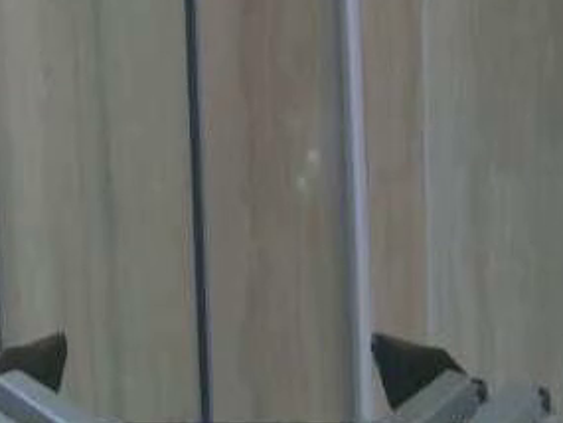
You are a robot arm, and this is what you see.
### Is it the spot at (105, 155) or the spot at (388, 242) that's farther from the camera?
The spot at (388, 242)

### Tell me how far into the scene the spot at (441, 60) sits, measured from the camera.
118.2 centimetres

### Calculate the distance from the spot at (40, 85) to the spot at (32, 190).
8.9 centimetres

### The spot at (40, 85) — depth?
68.7 centimetres

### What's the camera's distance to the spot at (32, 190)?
68.4 centimetres

